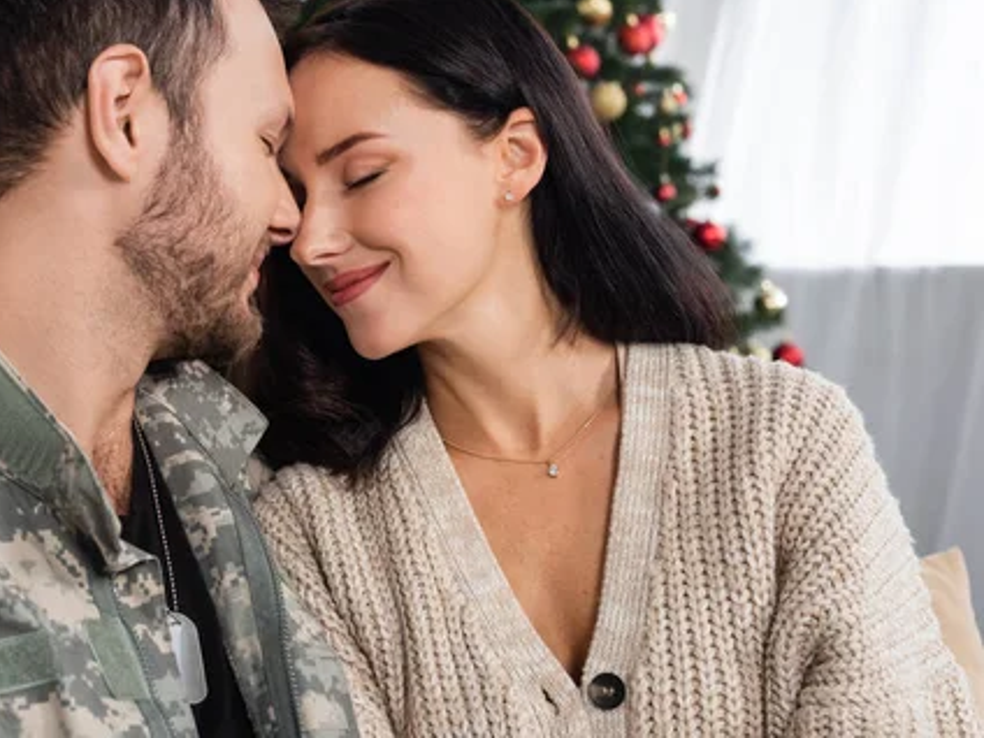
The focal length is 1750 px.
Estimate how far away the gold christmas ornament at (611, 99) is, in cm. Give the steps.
Edges: (609, 80), (609, 122)
Real size: about 7.8 cm
Size in pixels = 122 - 80 = 42 px
Distance = focal length * real size / size in pixels = 1750 * 7.8 / 42 = 325.0 cm
